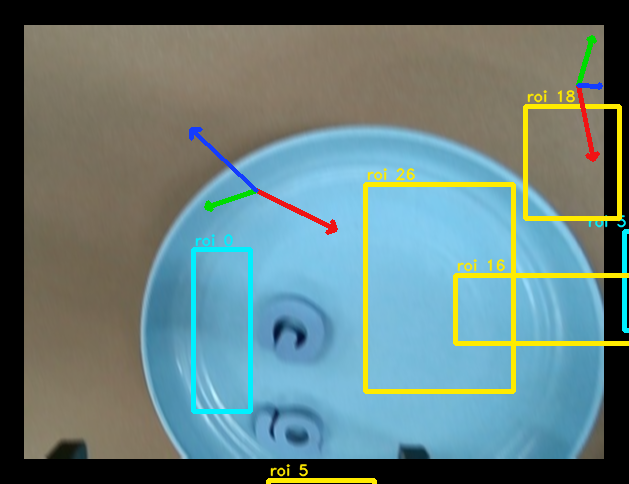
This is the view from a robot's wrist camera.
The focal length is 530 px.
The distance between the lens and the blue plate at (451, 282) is 235 millimetres.
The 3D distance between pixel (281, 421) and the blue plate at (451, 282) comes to 105 millimetres.
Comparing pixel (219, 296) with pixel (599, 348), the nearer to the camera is pixel (599, 348).
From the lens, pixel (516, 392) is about 238 millimetres away.
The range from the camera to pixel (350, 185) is 229 millimetres.
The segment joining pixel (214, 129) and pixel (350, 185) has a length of 68 millimetres.
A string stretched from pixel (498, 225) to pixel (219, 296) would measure 127 millimetres.
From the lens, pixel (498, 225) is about 223 millimetres away.
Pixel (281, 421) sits 252 millimetres from the camera.
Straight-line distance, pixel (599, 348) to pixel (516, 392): 43 millimetres.
